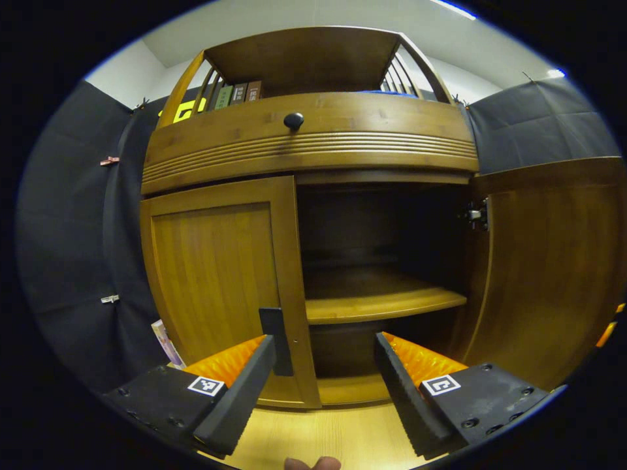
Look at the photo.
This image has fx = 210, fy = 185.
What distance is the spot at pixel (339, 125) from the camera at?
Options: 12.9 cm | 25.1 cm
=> 25.1 cm
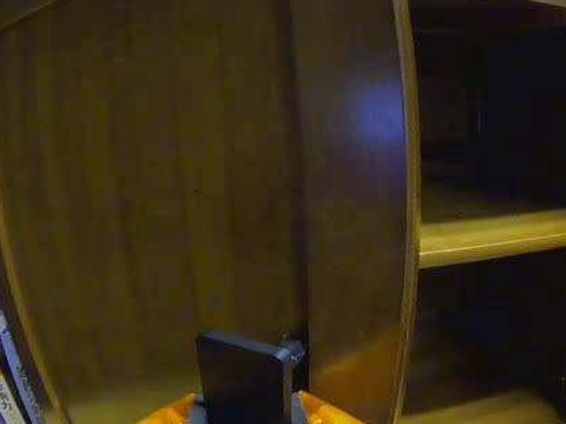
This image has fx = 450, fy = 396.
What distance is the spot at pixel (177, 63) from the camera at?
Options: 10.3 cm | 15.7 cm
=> 15.7 cm
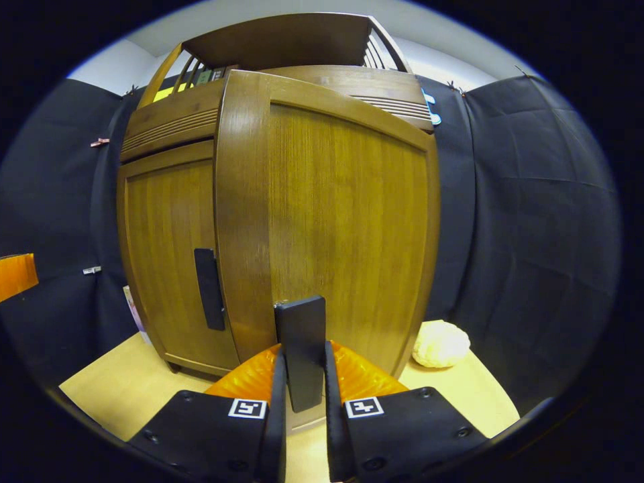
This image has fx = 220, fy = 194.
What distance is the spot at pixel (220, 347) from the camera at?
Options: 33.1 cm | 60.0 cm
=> 33.1 cm
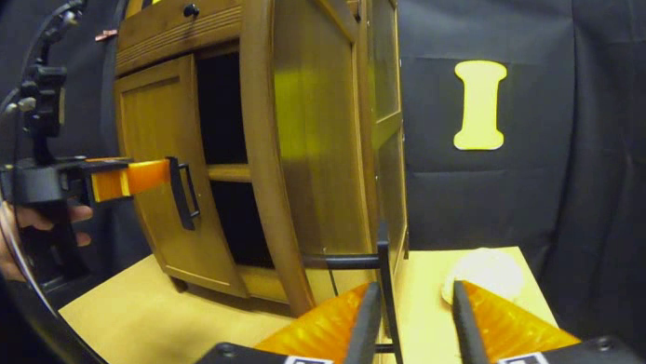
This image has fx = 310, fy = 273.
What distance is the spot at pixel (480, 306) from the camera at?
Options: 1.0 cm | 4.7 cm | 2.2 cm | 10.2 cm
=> 10.2 cm
